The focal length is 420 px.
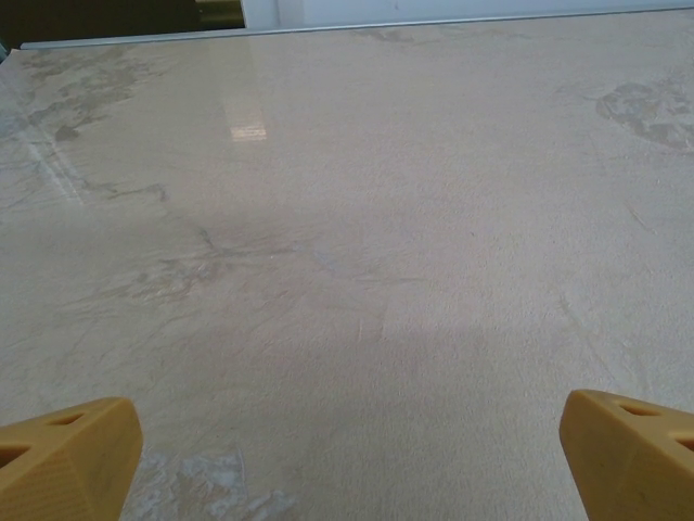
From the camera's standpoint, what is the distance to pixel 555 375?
168mm

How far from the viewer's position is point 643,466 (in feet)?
0.224

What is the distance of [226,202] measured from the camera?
0.776ft

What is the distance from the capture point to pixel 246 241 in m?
0.218

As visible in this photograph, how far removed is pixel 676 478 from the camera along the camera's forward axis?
0.202ft

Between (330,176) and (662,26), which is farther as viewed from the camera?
(662,26)

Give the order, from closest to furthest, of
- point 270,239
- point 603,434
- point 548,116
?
point 603,434 < point 270,239 < point 548,116

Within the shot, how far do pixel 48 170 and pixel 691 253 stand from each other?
36.1cm

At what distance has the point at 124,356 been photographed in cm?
17.9

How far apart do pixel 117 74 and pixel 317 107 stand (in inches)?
6.75

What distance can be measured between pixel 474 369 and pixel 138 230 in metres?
0.182

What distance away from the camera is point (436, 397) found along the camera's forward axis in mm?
164

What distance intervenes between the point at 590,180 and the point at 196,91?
0.893 feet

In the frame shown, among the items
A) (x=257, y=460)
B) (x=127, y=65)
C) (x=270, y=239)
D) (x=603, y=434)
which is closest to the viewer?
(x=603, y=434)

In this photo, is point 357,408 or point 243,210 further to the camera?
point 243,210

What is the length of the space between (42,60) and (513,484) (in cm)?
44.9

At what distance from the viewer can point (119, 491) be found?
0.088 meters

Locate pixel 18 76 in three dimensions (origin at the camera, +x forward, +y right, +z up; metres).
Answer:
(0.337, -0.261, 0.146)

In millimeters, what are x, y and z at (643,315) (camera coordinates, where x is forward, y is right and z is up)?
(184, 132, -25)

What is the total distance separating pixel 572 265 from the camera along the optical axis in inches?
7.93

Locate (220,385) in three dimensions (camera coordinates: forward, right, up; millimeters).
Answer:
(170, -49, -51)

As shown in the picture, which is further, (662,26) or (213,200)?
(662,26)

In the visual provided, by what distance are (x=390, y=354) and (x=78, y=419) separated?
0.119m
